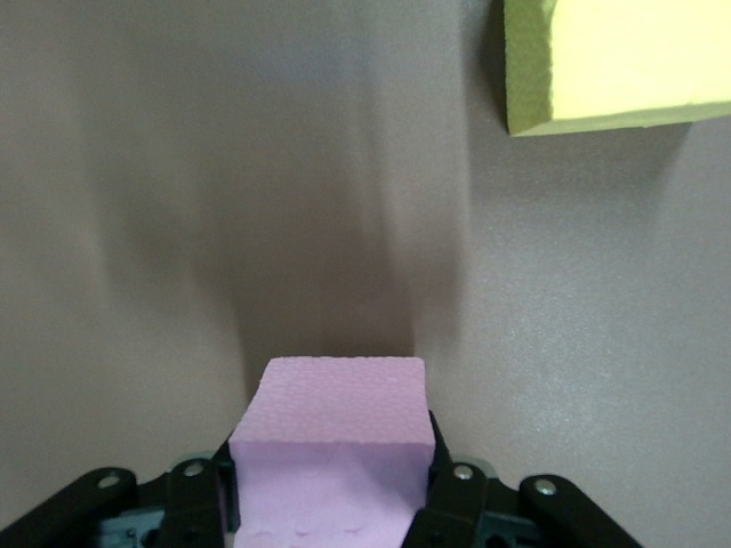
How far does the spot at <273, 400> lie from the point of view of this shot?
0.137 m
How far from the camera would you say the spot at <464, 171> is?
0.163 m
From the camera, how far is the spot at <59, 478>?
0.221 m
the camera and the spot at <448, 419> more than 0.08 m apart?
Yes
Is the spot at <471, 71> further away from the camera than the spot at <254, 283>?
No
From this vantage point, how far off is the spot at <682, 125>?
0.150 m
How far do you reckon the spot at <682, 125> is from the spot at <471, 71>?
0.074 m
